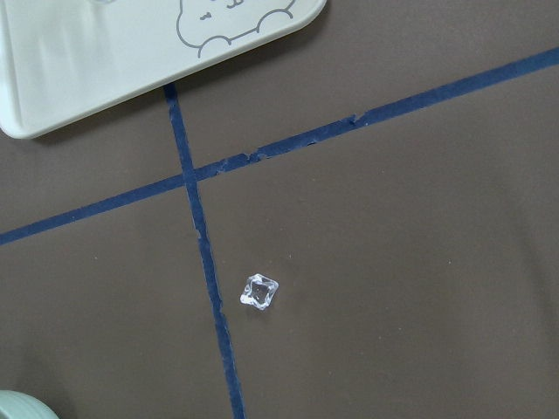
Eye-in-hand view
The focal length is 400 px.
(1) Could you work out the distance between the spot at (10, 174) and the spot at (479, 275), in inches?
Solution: Estimated: 15.6 inches.
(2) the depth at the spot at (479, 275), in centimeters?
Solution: Somewhere near 25.0 centimeters.
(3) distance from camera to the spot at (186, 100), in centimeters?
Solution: Around 31.8 centimeters.
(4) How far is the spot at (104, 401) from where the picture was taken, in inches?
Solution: It's 12.7 inches away.
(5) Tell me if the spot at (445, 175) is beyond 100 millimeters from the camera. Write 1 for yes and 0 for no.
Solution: 1
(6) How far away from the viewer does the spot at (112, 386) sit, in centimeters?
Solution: It's roughly 32.2 centimeters from the lens.
